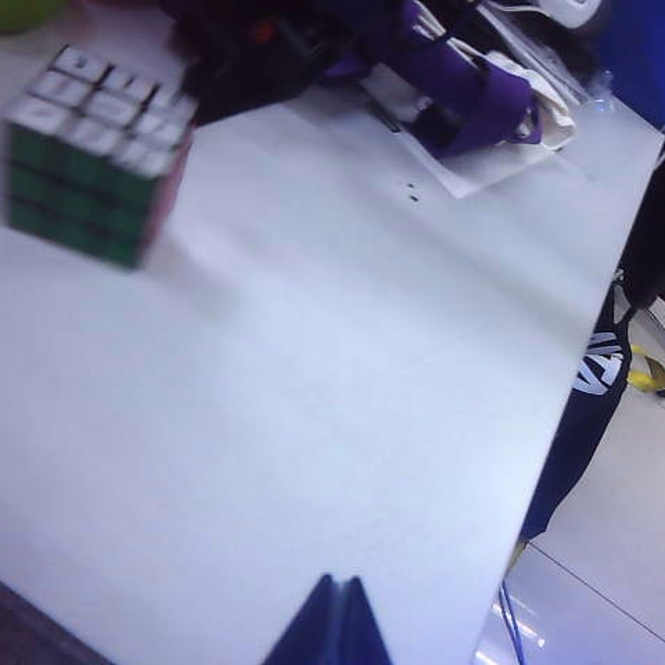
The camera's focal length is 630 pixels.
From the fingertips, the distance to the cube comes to 8.2 in.
